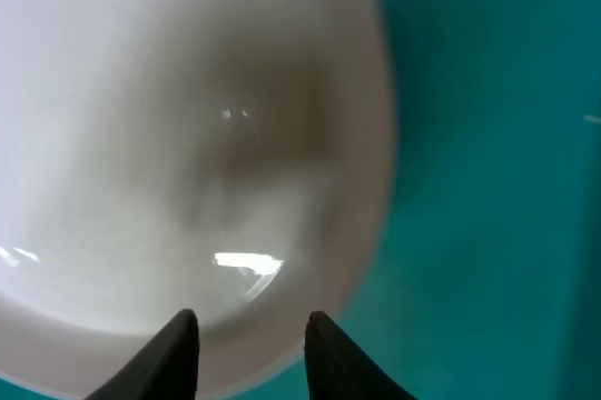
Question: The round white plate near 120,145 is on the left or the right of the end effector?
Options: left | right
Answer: left

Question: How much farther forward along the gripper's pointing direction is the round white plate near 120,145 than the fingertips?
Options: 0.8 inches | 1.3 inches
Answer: 1.3 inches

